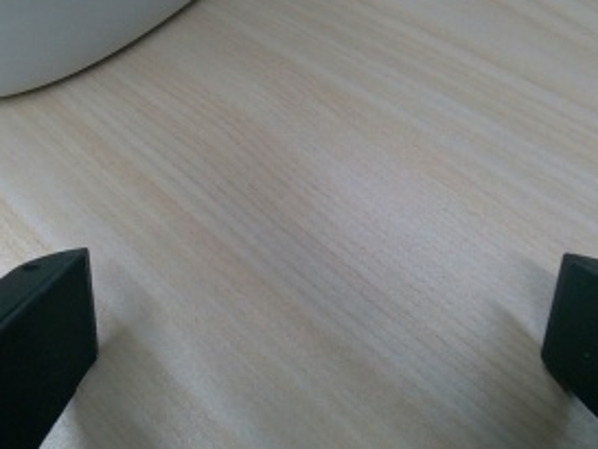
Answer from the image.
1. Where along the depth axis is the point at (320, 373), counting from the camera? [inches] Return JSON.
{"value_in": 3.8}
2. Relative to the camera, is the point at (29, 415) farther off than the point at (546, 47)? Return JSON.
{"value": false}
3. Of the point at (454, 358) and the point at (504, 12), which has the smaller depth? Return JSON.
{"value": "point at (454, 358)"}
